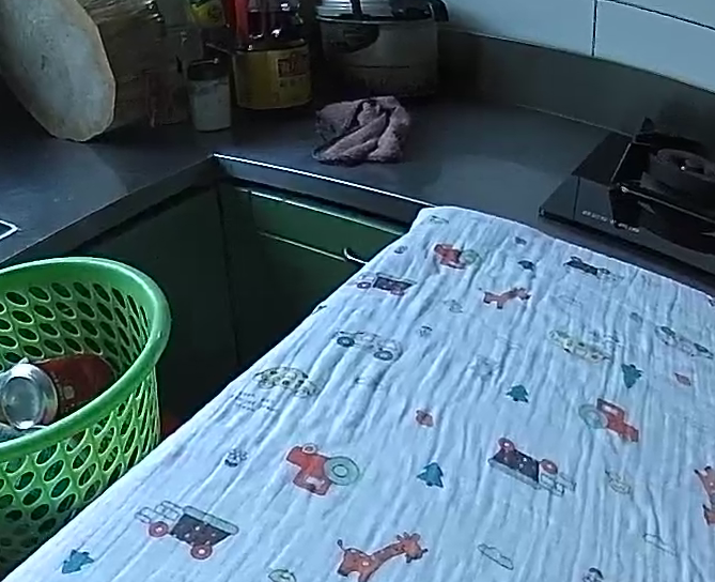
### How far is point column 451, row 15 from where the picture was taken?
1.160 meters

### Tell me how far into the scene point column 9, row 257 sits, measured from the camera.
0.652 meters

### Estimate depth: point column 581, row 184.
0.819 meters

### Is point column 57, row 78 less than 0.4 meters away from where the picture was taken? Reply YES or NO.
NO

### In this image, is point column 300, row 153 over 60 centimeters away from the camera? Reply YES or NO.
YES

